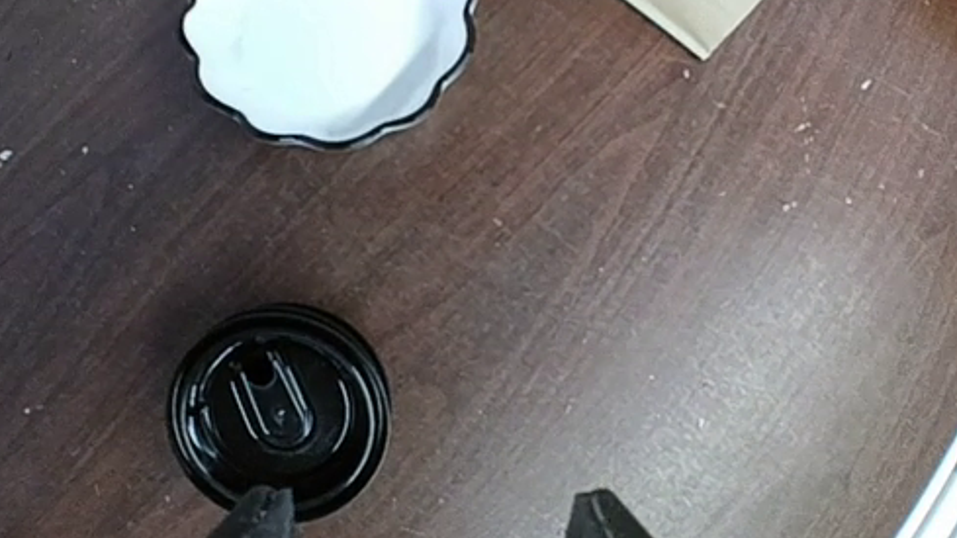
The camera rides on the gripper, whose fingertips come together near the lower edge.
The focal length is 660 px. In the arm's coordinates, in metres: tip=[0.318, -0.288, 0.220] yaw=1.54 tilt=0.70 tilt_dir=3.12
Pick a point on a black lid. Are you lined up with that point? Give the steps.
Black lid: at (278, 407)
Where the gripper would land if it went straight down: (434, 417)
Error right in the picture ≈ -0.064 m
Error up in the picture ≈ 0.006 m
Picture right, in the arm's axes = (cos(yaw), sin(yaw)) = (cos(1.54), sin(1.54)) = (0.031, 1.000)
Picture up, in the arm's axes = (-sin(yaw), cos(yaw)) = (-1.000, 0.031)
Move = error right × picture right + error up × picture up = -0.064 × (0.031, 1.000) + 0.006 × (-1.000, 0.031) = (-0.008, -0.064) m
New position = tip + move = (0.318, -0.288) + (-0.008, -0.064) = (0.310, -0.352) m
Length of the move = √((-0.008)² + (-0.064)²) = 0.064 m
Lined up (within 0.02 m)? 0.064 ≥ 0.02, so no
